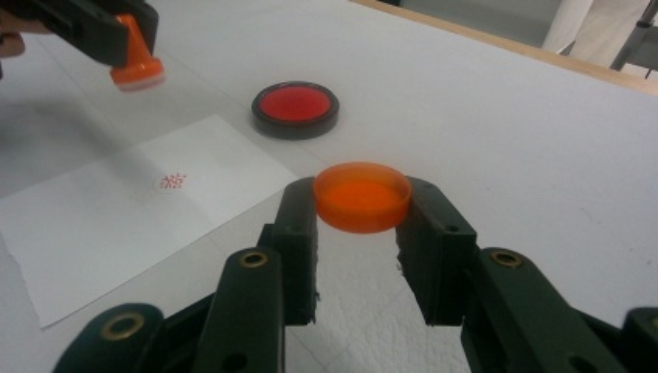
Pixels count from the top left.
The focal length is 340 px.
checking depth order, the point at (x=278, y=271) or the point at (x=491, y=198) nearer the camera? point at (x=278, y=271)
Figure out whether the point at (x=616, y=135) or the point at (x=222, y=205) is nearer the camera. point at (x=222, y=205)
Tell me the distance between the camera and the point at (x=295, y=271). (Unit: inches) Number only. 2.8
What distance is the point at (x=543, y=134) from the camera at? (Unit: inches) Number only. 10.4
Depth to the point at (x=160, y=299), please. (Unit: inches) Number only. 6.2
